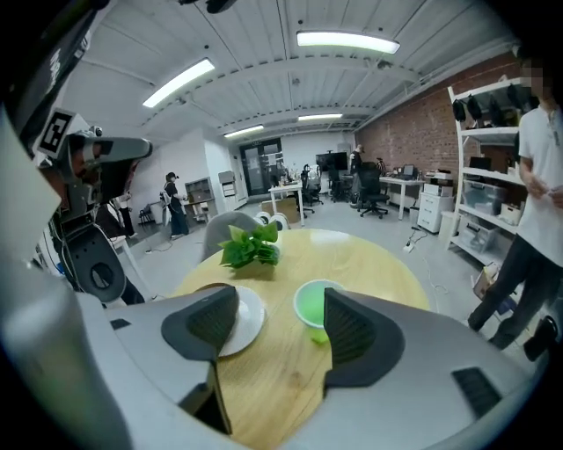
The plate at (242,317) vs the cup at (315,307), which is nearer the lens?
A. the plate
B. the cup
B
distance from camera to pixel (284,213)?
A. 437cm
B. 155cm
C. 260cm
C
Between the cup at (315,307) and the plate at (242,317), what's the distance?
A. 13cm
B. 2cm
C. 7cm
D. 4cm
A
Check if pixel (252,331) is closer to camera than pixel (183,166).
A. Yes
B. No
A
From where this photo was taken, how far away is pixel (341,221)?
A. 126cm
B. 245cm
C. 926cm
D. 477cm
B
